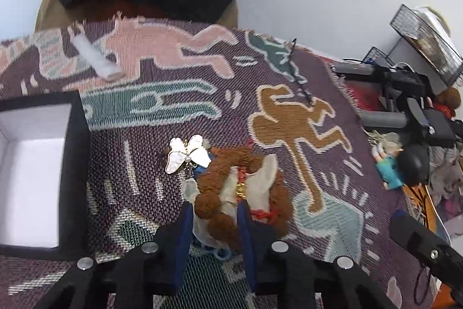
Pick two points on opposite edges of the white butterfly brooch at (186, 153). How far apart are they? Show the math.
Real size ≈ 3.4 cm
Opposite edges: (167, 156), (206, 150)
Size in pixels = √((206 - 167)² + (156 - 150)²) = 39 px
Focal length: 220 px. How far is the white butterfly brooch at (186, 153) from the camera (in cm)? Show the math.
Distance = focal length × real size / size in pixels = 220 × 3.4 / 39 = 19.2 cm
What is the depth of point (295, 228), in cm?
19.2
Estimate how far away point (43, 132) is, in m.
0.15
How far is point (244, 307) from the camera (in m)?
0.14
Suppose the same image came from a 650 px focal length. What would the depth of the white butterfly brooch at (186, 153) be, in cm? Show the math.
Distance = focal length × real size / size in pixels = 650 × 3.4 / 39 = 56.7 cm
